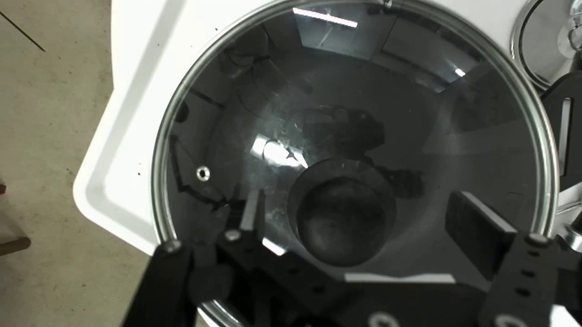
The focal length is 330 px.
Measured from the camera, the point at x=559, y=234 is 30.1 centimetres away.
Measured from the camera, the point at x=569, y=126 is 26.9 centimetres away.
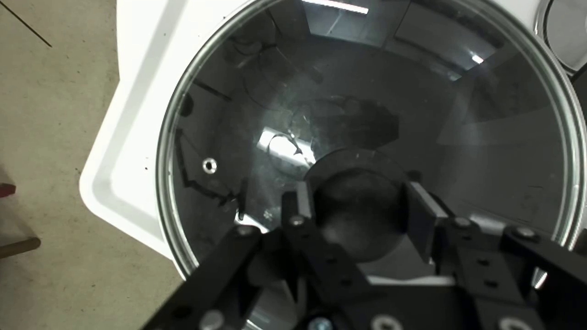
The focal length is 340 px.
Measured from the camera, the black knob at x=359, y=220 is 16.0 centimetres away.
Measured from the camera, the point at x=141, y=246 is 128.1 centimetres away.
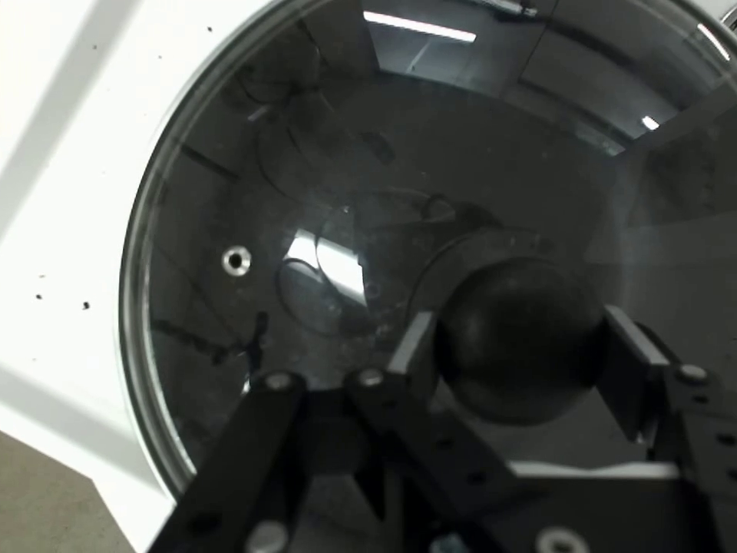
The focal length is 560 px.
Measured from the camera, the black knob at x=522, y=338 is 15.3 centimetres away.
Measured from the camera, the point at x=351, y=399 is 11.3 centimetres away.
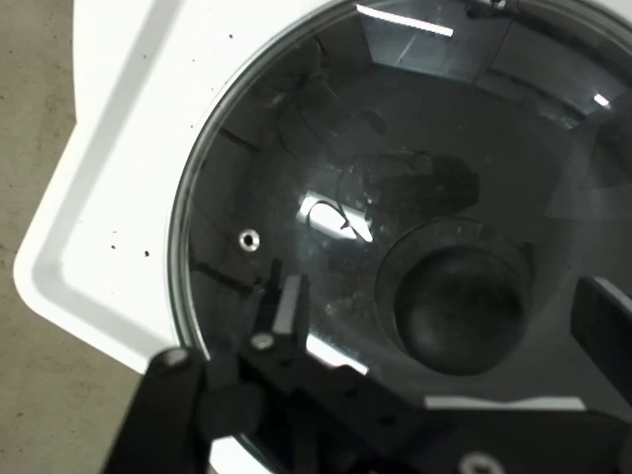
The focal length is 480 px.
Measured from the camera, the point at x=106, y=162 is 34.4 centimetres away.
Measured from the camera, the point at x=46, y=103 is 117.1 centimetres away.
